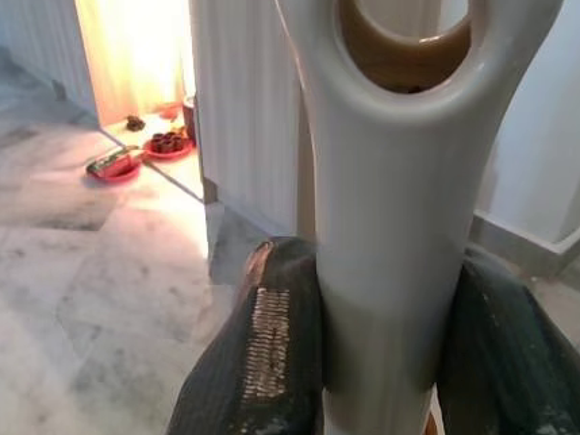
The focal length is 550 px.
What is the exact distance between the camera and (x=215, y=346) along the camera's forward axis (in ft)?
0.281

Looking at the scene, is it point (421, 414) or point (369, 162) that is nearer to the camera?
point (369, 162)

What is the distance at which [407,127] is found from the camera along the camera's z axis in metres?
0.060

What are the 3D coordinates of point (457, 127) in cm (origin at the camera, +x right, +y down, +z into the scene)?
(1.9, -1.0, 6.1)

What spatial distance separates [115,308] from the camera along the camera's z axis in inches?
48.71

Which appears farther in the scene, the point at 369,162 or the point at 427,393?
the point at 427,393

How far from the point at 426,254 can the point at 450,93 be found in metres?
0.021

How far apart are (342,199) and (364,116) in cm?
1.2

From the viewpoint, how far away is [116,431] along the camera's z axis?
3.225 ft

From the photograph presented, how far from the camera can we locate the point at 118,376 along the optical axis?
1081 millimetres

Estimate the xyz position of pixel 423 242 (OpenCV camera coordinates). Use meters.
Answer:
(0.017, 0.003, 0.068)

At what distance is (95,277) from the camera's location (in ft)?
4.354

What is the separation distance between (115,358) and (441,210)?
114.4 cm

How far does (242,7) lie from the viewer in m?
1.151

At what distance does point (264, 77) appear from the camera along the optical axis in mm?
1182

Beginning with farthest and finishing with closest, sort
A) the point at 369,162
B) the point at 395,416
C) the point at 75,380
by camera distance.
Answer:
the point at 75,380 → the point at 395,416 → the point at 369,162

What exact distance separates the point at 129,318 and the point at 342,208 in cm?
121.5

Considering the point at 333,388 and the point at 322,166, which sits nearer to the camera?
the point at 322,166

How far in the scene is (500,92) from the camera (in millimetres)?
66

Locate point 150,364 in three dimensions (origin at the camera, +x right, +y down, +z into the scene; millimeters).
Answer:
(-270, 288, 1105)

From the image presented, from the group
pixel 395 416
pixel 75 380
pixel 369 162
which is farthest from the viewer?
pixel 75 380
